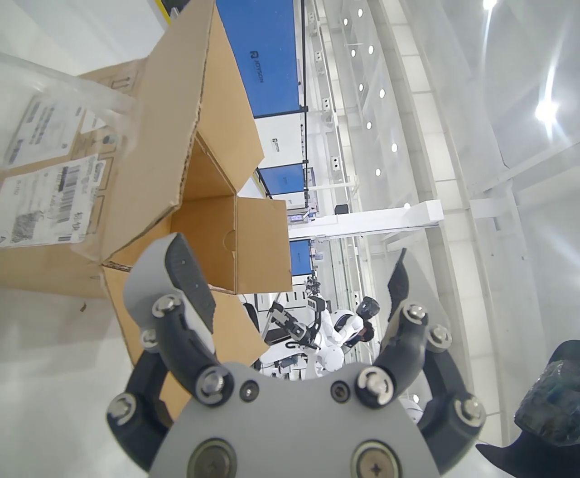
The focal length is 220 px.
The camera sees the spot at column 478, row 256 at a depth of 4.1 metres.
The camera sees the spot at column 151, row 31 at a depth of 1.4 metres.
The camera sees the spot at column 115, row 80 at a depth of 0.2 metres.
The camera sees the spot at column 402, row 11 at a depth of 4.7 metres.
